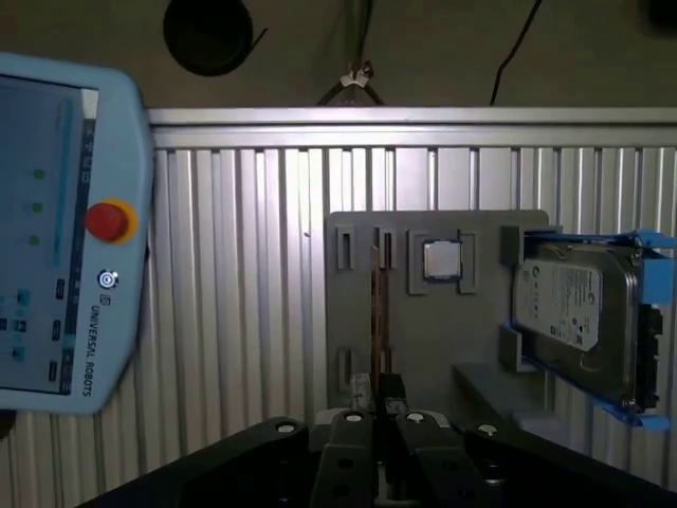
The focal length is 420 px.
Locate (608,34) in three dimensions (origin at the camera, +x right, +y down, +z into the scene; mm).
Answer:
(779, -647, 1195)

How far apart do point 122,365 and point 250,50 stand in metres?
1.036

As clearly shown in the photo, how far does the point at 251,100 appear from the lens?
1.158 m

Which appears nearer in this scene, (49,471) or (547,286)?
(547,286)

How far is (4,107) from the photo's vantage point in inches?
13.21

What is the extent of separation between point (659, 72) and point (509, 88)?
45.7 cm

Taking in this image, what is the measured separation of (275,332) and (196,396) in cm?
9.6

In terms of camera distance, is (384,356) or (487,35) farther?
(487,35)

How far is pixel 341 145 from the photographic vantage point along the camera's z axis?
1.247 ft

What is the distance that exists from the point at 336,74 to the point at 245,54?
0.840ft

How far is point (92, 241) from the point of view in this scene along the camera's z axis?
34.5 centimetres

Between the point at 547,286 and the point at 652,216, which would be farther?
the point at 652,216

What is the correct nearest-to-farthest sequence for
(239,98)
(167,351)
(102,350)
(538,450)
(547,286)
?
1. (538,450)
2. (547,286)
3. (102,350)
4. (167,351)
5. (239,98)

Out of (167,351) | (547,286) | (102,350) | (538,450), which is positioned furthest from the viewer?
(167,351)

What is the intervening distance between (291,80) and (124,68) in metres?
0.464

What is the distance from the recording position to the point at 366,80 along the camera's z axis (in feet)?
2.822

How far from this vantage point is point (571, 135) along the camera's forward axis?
387 millimetres

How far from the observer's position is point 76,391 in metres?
0.354

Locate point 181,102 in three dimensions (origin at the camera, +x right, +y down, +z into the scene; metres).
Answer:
(-0.440, -0.436, 1.158)

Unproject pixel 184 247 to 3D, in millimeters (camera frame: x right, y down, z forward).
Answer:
(-141, -10, 380)

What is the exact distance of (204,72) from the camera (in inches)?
44.74

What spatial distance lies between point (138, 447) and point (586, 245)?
42.1cm

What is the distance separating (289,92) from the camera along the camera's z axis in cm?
115.9
